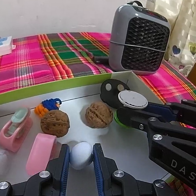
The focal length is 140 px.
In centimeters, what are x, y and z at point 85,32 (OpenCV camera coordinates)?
(-3.9, -23.2, 44.0)

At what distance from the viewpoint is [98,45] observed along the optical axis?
361 millimetres

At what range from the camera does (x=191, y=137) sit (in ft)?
0.255

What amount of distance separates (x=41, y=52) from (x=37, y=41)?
0.293ft

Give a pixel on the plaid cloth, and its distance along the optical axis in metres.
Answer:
(28, 62), 0.238 metres

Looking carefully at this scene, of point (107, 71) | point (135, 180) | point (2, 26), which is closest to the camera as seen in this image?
point (135, 180)

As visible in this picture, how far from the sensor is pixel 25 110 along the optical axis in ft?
0.410

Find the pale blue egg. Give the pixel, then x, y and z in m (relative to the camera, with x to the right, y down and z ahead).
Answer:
(80,156), at (-0.013, 0.046, 0.101)

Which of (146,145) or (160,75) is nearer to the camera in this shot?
(146,145)

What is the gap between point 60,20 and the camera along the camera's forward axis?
0.424 meters

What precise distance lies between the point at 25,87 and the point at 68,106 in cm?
5.8

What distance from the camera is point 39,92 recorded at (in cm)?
14.4

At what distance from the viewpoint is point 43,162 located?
91mm

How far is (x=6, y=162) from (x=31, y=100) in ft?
0.248

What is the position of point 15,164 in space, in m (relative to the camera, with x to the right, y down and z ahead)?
(-0.078, 0.062, 0.101)

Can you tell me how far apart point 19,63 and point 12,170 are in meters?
0.208

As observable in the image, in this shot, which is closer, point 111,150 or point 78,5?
point 111,150

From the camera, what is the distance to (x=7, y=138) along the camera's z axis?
100 mm

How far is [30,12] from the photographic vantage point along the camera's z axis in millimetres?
354
